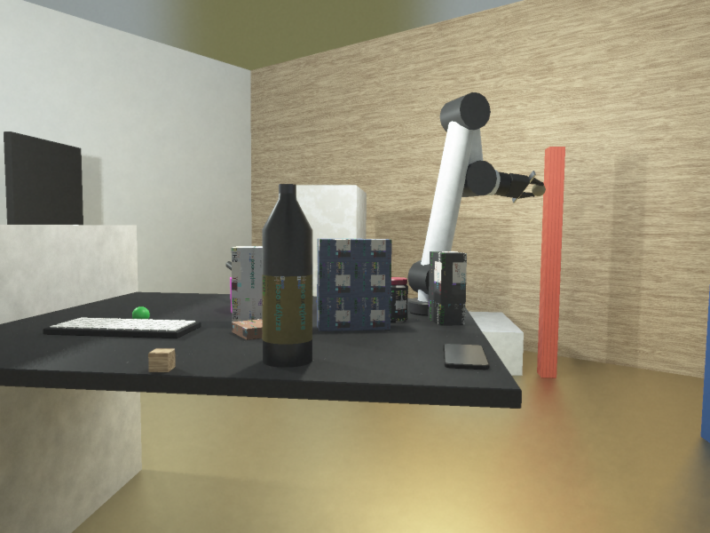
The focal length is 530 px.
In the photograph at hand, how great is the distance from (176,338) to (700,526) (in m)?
1.64

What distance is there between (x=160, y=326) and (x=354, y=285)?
43.8 centimetres

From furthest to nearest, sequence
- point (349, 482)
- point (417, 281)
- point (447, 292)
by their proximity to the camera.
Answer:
point (349, 482), point (417, 281), point (447, 292)

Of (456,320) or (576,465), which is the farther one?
(576,465)

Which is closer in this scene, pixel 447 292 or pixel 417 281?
pixel 447 292

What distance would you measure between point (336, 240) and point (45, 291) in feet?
2.71

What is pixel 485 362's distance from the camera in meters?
0.91

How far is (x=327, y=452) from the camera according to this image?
210.5 cm

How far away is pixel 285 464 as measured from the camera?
2.00 metres

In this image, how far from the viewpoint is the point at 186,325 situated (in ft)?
3.90

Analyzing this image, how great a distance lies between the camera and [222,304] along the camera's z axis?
63.41 inches

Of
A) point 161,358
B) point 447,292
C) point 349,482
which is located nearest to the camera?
point 161,358

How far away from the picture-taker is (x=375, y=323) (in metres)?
1.23

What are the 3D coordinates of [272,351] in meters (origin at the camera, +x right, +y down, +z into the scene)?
(-0.141, 0.145, 0.903)

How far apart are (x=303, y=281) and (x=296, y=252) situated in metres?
0.05

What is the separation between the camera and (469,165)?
4.834 feet

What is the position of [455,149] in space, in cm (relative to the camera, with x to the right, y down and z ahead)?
(27.5, -31.8, 144.5)

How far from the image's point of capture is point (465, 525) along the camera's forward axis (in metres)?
1.60

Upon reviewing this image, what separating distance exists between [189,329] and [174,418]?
1.47 meters

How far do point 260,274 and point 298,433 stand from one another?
127.3 cm

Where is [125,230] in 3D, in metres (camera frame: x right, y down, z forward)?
(-0.783, -0.123, 1.808)

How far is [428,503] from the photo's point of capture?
172.6 cm

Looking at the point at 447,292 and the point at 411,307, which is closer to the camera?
the point at 447,292
